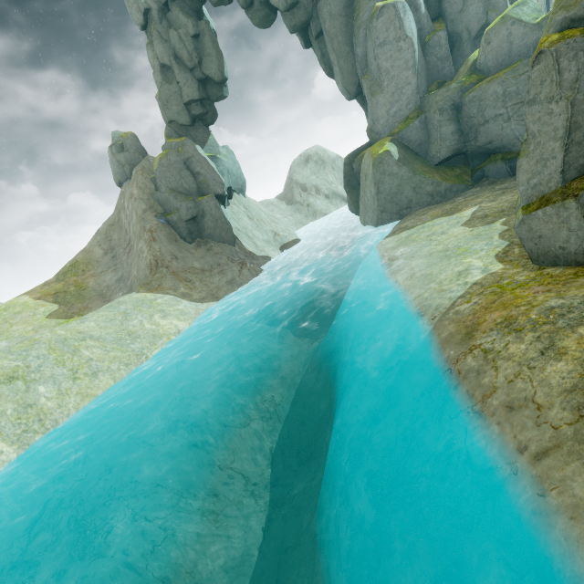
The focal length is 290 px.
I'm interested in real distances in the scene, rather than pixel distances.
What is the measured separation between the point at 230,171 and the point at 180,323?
2189cm

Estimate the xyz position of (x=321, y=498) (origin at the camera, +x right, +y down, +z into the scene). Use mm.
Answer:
(882, 6149, 8688)

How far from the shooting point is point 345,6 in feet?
76.9

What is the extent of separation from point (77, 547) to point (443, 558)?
430 inches

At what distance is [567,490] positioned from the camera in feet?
11.4

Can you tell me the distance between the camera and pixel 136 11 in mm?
27312

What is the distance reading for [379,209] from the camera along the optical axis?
74.3ft

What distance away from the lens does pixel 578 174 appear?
6.44 metres

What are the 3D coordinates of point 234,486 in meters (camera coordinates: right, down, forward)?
(-2.46, 8.28, 12.41)

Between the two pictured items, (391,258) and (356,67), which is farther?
(356,67)

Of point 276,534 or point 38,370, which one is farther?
point 38,370

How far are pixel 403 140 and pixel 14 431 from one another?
2834cm

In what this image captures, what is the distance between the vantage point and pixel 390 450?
6.46m

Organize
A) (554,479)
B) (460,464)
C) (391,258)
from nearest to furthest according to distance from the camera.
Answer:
(554,479), (460,464), (391,258)

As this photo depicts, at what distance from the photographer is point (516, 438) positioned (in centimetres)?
431

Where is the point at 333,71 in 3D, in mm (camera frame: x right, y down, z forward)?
(3921, -20813, 27578)

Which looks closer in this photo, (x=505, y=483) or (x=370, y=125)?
(x=505, y=483)

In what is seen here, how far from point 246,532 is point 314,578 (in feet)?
11.7

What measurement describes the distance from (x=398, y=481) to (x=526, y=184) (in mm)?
7737

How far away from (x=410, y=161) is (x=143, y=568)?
1004 inches

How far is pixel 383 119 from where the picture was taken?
74.9ft

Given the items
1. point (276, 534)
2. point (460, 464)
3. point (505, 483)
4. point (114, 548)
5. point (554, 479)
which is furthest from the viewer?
point (276, 534)

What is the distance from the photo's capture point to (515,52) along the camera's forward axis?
16953 millimetres
